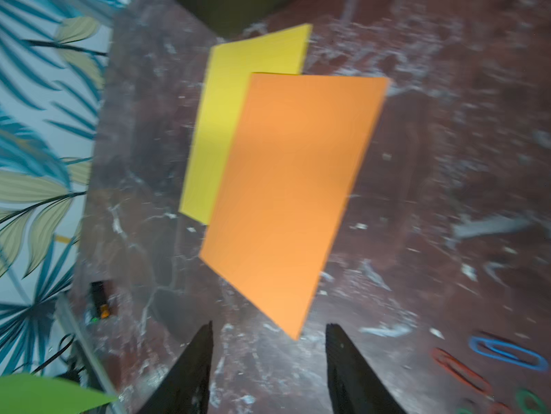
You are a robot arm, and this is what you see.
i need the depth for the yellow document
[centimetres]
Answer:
roughly 24.7 cm
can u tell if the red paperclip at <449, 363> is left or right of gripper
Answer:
right
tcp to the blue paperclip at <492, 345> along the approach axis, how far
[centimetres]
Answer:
roughly 2.1 cm
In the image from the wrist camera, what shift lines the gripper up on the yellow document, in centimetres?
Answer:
right 0.2 cm; up 11.0 cm
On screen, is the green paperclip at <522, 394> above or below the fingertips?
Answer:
below
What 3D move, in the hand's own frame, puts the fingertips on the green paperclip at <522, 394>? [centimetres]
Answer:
right 13.2 cm; down 4.9 cm; forward 0.5 cm
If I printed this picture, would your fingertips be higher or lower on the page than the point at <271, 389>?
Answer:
higher
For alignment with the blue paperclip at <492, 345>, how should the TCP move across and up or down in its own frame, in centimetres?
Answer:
right 12.4 cm; down 3.5 cm
